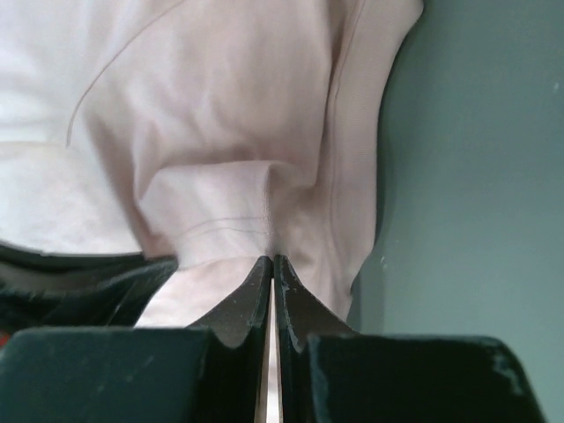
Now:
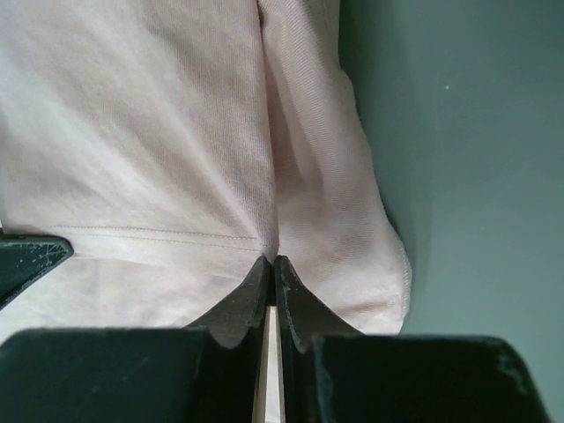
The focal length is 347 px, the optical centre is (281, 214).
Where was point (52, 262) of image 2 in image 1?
moved
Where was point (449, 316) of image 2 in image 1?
[511, 327]
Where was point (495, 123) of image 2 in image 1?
out of view
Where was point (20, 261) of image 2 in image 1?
moved
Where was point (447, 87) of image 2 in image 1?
[556, 89]
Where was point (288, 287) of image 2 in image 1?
on the gripper
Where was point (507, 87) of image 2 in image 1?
out of view
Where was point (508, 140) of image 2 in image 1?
out of view
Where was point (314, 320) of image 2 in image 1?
on the gripper
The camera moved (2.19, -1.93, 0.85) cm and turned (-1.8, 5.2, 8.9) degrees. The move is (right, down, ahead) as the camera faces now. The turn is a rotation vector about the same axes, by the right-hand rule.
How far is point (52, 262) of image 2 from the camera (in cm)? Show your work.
Same point in image 1: it moved, so can't triangulate
Estimated depth ≈ 20.2 cm
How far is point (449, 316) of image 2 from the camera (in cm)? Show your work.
Same point in image 1: (511, 327)
Lens distortion: small
Without the rotation = (511, 327) rotated by (1.8, -5.2, -8.9) degrees = (479, 277)
Shift in y = 277 - 316 = -39 px
Pixels from centre = 277 - 214 = 63 px
Depth = (focal length * move down - pixels from centre * move ahead) / shift = (347 * (-1.93) - 63 * 0.85) / (-39) = (-669.71 - 53.55) / (-39) = -723.26 / (-39) = 18.5 cm
